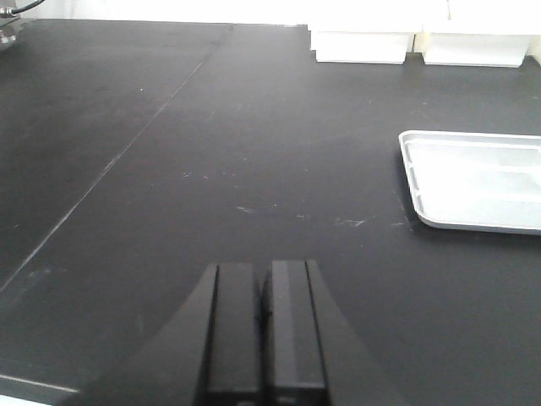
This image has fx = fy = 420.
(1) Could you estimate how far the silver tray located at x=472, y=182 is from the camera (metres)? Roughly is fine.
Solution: Around 0.38 m.
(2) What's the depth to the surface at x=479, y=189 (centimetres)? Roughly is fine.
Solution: Around 37 cm.
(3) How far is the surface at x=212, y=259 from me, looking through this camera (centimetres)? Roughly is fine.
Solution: Around 32 cm.
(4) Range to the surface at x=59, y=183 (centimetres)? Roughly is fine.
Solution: Around 41 cm.
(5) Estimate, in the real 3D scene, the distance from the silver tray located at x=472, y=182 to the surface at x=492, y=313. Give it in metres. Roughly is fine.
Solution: Around 0.14 m.
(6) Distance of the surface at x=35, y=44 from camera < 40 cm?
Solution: Nope.
